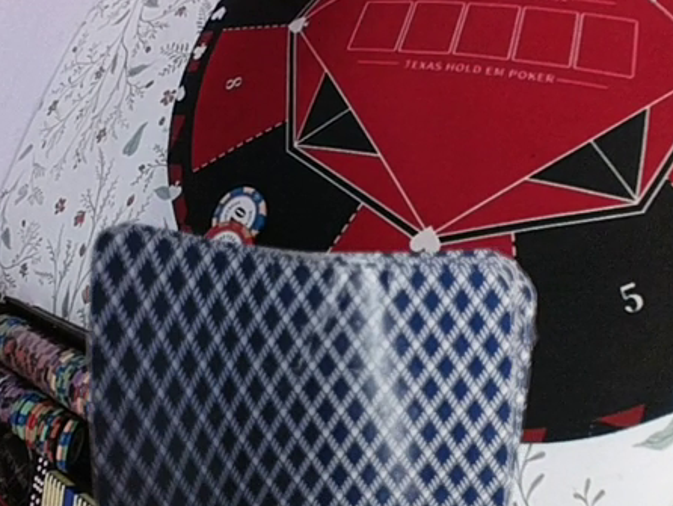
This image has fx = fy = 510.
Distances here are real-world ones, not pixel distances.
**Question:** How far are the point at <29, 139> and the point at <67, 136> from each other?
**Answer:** 82mm

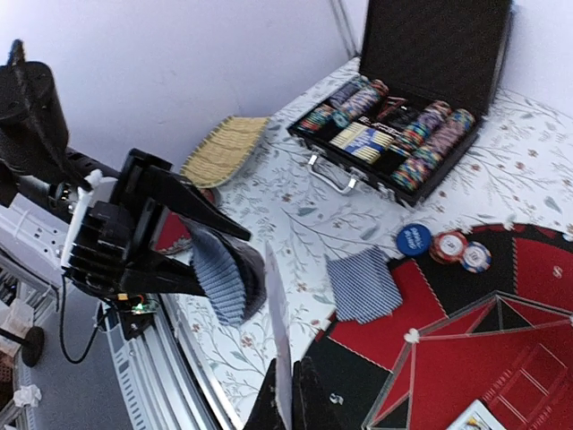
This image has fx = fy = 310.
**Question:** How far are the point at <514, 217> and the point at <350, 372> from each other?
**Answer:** 289mm

